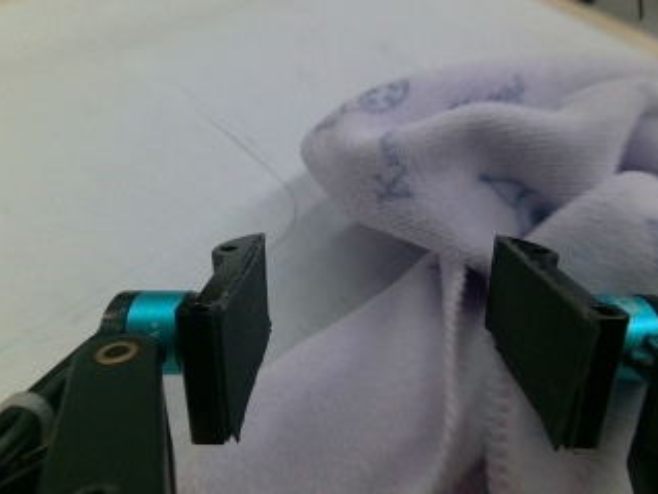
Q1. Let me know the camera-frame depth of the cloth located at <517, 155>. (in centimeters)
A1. 14 cm

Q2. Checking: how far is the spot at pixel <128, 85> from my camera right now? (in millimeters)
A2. 223 mm

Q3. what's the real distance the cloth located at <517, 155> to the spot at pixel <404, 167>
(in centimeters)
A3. 4 cm

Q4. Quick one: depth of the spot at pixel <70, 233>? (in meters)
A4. 0.16 m

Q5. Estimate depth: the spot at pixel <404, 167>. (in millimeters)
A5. 134 mm

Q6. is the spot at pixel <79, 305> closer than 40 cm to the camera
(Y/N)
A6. Y

